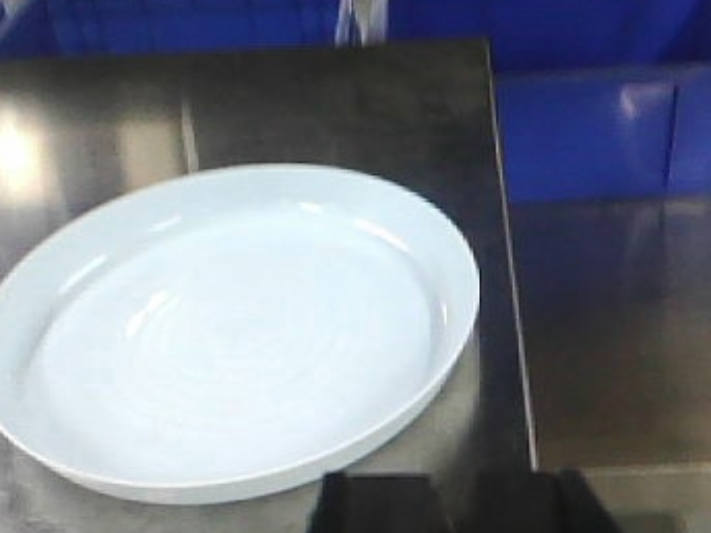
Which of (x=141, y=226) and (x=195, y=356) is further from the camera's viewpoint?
(x=141, y=226)

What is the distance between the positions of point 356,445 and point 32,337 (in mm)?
144

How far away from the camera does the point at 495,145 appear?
490mm

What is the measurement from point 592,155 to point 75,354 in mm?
785

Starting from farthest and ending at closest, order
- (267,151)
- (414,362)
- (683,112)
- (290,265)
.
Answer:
(683,112)
(267,151)
(290,265)
(414,362)

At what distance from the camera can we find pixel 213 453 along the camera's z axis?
348mm

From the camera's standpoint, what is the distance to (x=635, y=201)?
1108 millimetres

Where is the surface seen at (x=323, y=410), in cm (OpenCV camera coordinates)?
(-1.1, 5.0, 35.8)

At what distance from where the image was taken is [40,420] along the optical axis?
1.192ft

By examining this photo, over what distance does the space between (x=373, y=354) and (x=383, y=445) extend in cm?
4.4

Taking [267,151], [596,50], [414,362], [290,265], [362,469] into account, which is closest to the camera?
[362,469]

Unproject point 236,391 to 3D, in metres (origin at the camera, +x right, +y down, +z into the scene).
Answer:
(-0.042, 0.045, 0.371)

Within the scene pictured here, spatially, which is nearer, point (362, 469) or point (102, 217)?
point (362, 469)

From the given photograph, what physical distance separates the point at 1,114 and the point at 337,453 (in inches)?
12.99

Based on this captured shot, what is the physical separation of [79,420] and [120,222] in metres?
0.101

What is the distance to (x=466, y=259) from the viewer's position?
1.273 ft

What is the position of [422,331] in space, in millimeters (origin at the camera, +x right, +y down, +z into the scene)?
(25, 25, 384)

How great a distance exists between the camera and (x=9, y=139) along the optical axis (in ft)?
1.771

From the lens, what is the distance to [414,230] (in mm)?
418

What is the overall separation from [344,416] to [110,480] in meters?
0.079

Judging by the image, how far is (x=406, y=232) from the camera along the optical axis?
1.381 feet

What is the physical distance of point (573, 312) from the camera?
981 mm

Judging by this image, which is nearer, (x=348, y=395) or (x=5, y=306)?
(x=348, y=395)
